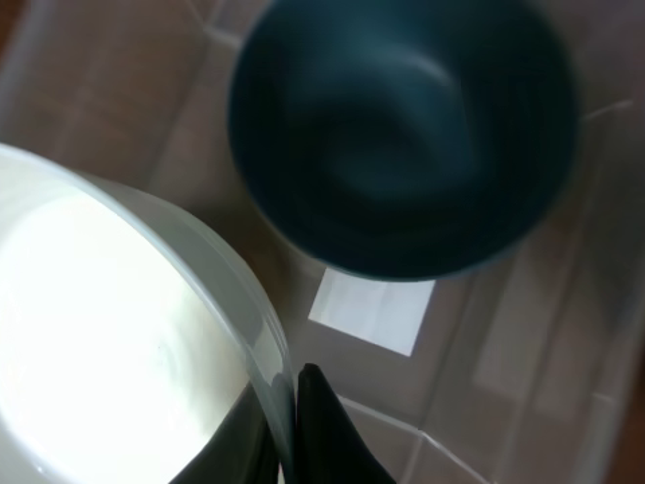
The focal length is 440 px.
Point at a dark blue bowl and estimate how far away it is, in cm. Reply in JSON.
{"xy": [403, 109], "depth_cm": 27.7}
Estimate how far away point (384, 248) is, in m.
0.257
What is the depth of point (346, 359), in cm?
29.1
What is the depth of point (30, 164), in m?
0.106
